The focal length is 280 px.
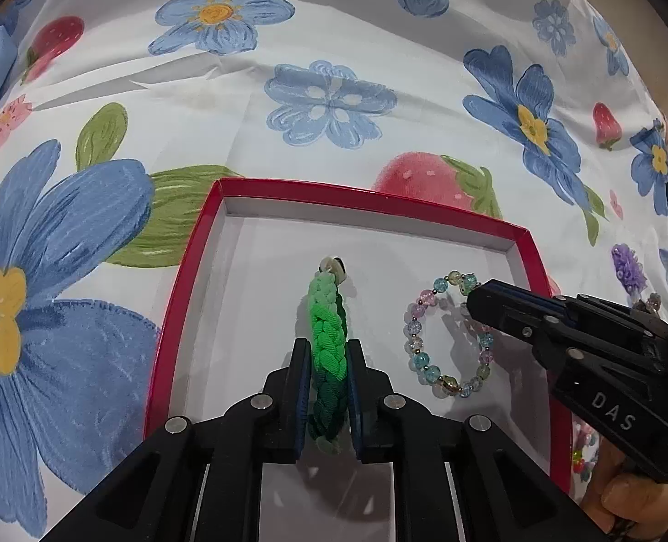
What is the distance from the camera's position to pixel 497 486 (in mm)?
41

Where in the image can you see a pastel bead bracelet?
[424,337]

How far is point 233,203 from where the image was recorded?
0.152 metres

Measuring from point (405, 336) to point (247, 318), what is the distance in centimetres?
8.0

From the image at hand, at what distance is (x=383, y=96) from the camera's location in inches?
8.43

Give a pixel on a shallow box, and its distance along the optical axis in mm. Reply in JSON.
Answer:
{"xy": [529, 260], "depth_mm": 163}

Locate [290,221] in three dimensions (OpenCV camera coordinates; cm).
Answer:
(-2.5, -2.9, 16.0)

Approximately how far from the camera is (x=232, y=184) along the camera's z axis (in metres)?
0.146

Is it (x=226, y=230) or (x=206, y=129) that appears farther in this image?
(x=206, y=129)

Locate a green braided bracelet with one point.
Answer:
[328,337]

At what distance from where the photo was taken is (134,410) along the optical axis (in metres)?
0.092

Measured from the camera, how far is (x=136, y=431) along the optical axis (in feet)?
0.289

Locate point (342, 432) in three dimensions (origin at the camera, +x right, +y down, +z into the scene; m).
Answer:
(0.004, 0.071, 0.110)

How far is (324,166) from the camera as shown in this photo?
19.0cm

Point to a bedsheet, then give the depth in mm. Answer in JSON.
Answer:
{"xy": [339, 68], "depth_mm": 212}

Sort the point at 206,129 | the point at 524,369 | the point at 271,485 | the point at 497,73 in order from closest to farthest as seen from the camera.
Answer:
the point at 271,485 < the point at 524,369 < the point at 206,129 < the point at 497,73

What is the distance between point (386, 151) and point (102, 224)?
200mm

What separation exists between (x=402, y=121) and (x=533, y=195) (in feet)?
0.484

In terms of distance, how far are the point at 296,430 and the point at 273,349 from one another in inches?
2.30

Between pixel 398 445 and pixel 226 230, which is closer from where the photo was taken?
pixel 398 445

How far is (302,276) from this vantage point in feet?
0.475
